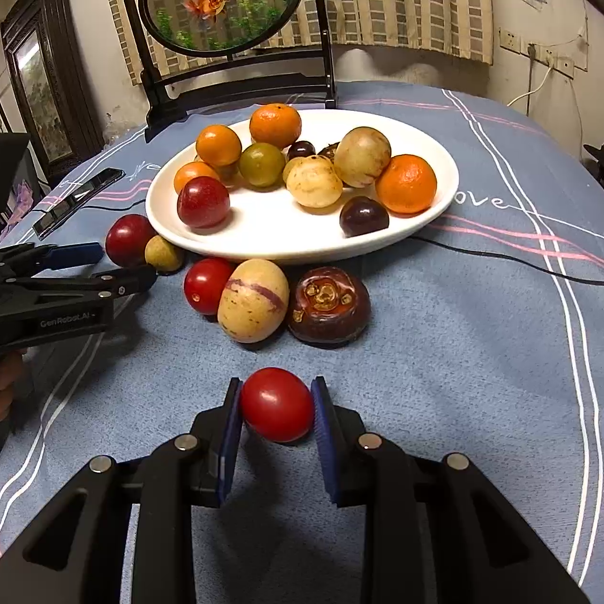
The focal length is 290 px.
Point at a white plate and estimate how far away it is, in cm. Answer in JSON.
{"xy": [283, 249], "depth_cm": 13.9}
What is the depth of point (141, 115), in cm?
112.8
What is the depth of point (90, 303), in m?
0.119
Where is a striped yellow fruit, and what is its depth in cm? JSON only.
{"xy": [253, 300], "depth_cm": 12.6}
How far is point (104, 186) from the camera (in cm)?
33.4
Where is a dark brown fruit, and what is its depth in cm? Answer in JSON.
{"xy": [328, 306], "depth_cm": 13.4}
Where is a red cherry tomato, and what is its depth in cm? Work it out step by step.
Location: (277, 405)
Endpoints: (272, 367), (282, 444)
Size in pixels = √((282 - 272)² + (444 - 367)²) = 78 px
Real size ≈ 3.0 cm
Depth = focal length · real size / size in pixels = 290 · 3.0 / 78 = 11.2 cm
